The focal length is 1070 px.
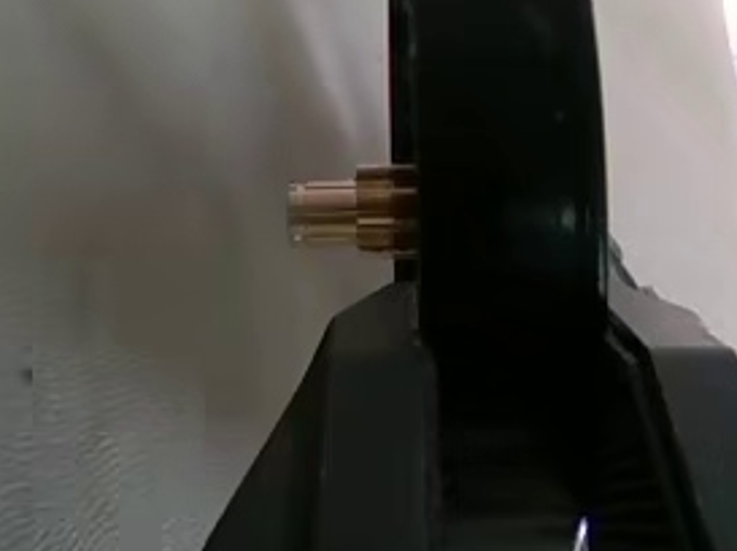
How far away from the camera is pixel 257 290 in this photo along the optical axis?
0.137m

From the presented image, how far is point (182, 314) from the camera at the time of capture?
12.2cm

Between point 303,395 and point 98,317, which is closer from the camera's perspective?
point 303,395

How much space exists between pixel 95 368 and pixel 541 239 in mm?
52

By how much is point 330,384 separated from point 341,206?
0.112 feet

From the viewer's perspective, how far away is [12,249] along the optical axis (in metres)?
0.102

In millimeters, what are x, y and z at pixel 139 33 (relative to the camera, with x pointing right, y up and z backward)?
(-27, 29, -126)

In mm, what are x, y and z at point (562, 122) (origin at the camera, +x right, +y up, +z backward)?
(15, 11, -78)

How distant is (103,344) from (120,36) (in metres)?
0.038

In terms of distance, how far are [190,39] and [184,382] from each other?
0.045 m

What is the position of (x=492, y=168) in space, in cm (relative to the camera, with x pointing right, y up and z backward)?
(0.9, 0.8, -7.8)

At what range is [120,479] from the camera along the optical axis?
4.26 inches

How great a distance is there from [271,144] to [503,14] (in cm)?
7.1

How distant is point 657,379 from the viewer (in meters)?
0.072

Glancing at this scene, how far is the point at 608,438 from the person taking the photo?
78mm

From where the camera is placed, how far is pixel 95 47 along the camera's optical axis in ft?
0.390

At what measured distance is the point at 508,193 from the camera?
3.07 inches

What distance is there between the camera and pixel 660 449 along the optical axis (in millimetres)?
68
